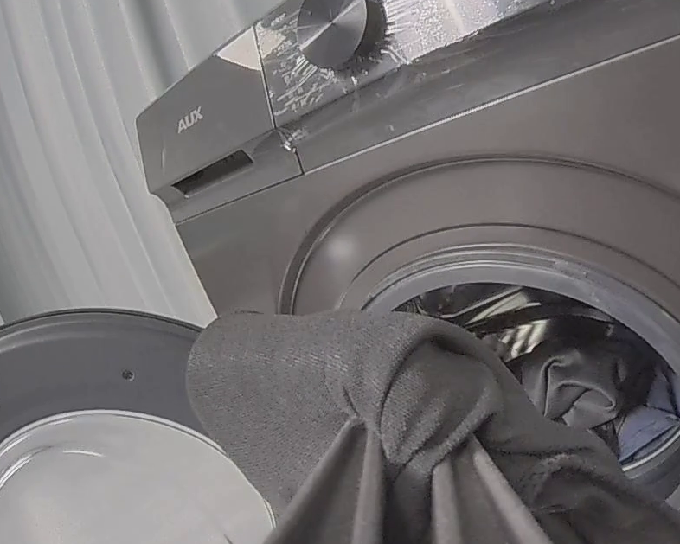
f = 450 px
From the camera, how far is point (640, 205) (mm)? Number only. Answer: 218
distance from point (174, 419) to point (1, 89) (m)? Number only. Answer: 2.291
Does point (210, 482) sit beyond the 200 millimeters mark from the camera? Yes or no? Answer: Yes.
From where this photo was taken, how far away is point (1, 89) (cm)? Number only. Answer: 181.7
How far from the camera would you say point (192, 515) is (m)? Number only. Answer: 0.406
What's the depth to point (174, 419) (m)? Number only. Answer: 0.404
